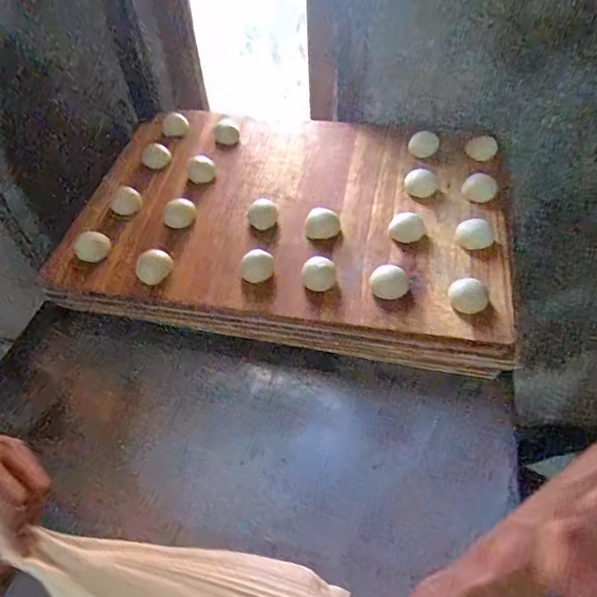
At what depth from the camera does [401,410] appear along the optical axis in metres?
0.558

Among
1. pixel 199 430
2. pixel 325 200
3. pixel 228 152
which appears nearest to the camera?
pixel 199 430

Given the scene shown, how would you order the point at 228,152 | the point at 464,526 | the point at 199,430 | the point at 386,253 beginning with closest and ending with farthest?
the point at 464,526 → the point at 199,430 → the point at 386,253 → the point at 228,152

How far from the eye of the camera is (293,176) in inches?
29.75

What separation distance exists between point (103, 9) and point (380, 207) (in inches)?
21.12

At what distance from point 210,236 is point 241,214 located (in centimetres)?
6.0

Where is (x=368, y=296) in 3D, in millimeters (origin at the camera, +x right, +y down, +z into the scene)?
(86, -3, 601)

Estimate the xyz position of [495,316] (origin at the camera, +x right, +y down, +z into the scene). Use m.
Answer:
(0.229, 0.021, 0.568)

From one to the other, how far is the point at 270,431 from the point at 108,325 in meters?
0.251

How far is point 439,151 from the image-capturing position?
2.515 feet

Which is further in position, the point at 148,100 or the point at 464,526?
the point at 148,100

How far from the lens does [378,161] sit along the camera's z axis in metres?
0.776

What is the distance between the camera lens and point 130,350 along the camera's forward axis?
1.980 ft

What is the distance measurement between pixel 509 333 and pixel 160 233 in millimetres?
475

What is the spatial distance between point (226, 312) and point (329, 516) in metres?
0.260

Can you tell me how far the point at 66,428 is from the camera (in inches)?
21.08

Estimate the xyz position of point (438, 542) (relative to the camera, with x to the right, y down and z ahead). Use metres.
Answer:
(0.136, 0.235, 0.473)

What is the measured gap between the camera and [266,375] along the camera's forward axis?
1.934ft

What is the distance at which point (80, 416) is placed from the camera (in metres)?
0.547

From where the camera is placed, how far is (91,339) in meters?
0.609

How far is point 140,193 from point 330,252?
31.3 centimetres

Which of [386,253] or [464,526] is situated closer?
[464,526]

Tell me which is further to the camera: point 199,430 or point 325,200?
point 325,200
